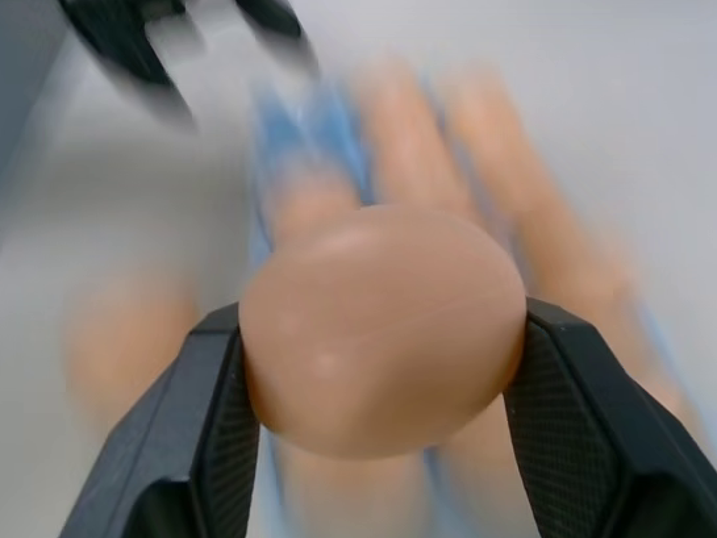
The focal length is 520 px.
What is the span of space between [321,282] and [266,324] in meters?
0.010

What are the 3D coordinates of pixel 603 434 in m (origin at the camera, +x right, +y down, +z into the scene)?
(0.029, 0.019, 0.060)

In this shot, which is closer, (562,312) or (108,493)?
(108,493)

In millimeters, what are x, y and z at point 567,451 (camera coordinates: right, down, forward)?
(27, 24, 67)

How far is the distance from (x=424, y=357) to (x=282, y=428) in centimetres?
2.4

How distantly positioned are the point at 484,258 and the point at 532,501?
0.131ft

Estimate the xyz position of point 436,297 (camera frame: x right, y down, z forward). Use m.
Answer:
(0.011, 0.004, 0.077)

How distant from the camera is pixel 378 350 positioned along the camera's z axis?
0.241ft

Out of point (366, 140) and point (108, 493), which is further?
point (366, 140)

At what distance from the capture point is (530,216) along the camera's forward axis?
0.238 m

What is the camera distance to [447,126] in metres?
0.285

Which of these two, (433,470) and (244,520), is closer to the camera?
(244,520)

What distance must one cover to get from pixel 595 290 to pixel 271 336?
0.161 metres

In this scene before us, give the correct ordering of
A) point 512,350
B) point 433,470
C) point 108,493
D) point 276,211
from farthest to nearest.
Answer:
point 276,211, point 433,470, point 512,350, point 108,493

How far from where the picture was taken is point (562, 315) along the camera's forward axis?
8.3 cm

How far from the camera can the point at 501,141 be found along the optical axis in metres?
0.271

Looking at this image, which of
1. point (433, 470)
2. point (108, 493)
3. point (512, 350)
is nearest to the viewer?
point (108, 493)

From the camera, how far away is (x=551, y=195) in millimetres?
249

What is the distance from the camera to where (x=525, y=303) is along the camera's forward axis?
0.279 ft

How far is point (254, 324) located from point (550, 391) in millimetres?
44

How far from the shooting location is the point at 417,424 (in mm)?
76

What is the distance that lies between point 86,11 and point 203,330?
19.8 cm

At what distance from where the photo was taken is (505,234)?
0.237 m
